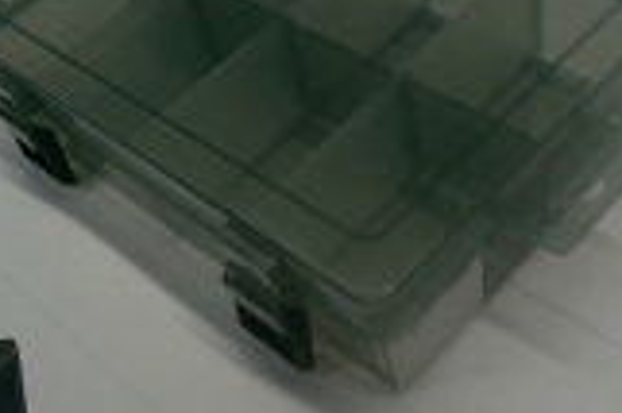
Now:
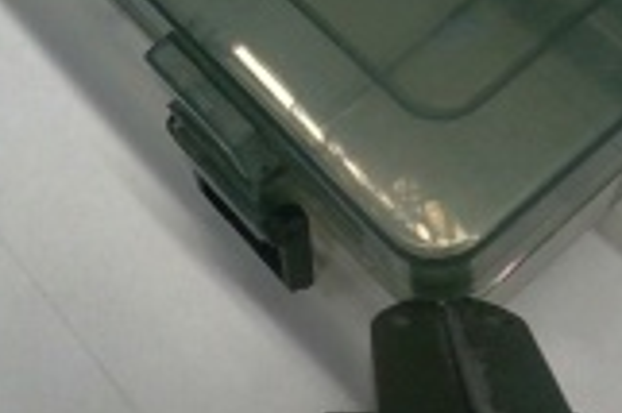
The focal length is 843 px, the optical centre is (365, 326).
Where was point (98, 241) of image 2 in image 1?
[177, 366]
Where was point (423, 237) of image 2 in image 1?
[368, 294]
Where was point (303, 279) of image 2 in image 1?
[308, 361]
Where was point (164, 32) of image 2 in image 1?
[223, 223]
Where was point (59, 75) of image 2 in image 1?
[143, 276]
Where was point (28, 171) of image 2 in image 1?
[128, 333]
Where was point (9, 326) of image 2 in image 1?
out of view
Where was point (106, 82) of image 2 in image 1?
[173, 276]
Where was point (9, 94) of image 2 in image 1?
[112, 291]
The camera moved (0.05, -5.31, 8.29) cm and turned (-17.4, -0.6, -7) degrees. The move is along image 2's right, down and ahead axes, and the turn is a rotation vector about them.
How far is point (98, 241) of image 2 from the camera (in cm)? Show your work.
Match in image 1: (177, 366)
Lens distortion: small
With the camera's turn undone = (177, 366) rotated by (17.4, 0.6, 7) degrees = (192, 82)
Shift in y = 82 - 241 = -159 px
Pixels from centre = 82 - 326 = -244 px
Depth = (focal length * move down - pixels from centre * move ahead) / shift = (843 * (-5.31) - (-244) * 8.29) / (-159) = (-4476.33 - (-2022.76)) / (-159) = -2453.57 / (-159) = 15.4 cm
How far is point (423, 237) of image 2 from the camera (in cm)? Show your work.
Match in image 1: (368, 294)
Lens distortion: small
With the camera's turn undone = (368, 294) rotated by (17.4, 0.6, 7) degrees = (398, 28)
Shift in y = 28 - 237 = -209 px
Pixels from centre = 28 - 326 = -298 px
Depth = (focal length * move down - pixels from centre * move ahead) / shift = (843 * (-5.31) - (-298) * 8.29) / (-209) = (-4476.33 - (-2470.42)) / (-209) = -2005.91 / (-209) = 9.6 cm
